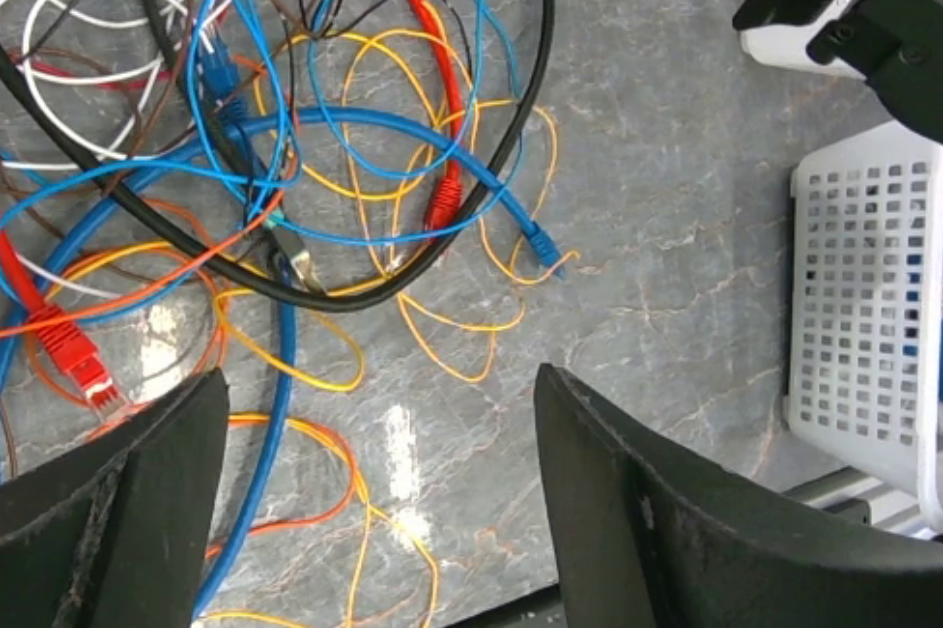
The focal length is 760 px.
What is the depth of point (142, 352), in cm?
28.0
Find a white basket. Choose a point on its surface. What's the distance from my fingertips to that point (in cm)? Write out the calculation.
Where the fingertips would meet: at (379, 390), depth ≈ 14.9 cm
White basket: at (872, 190), depth ≈ 45.0 cm
Ahead = object depth - fingertip depth = 45.0 - 14.9 = 30.1 cm
Right of the fingertips ≈ 29.3 cm
Down from the fingertips ≈ -8.1 cm
Distance = √(ahead² + right² + down²) = √(30.1² + 29.3² + (-8.1)²) = 42.8 cm
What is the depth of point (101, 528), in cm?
8.4
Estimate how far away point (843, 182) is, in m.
0.471
